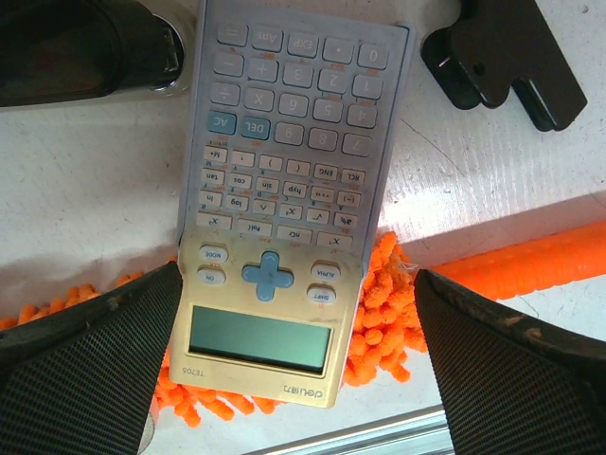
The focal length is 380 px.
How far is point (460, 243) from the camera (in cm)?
19.6
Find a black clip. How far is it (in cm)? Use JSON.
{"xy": [502, 46], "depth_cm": 14.4}
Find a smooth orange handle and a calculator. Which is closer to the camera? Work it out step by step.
Smooth orange handle: pixel (566, 256), depth ~ 17.4 cm
Calculator: pixel (297, 90), depth ~ 14.1 cm
Depths: 14.1 < 17.4
Answer: calculator
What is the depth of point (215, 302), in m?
0.159
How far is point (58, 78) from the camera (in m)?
0.106
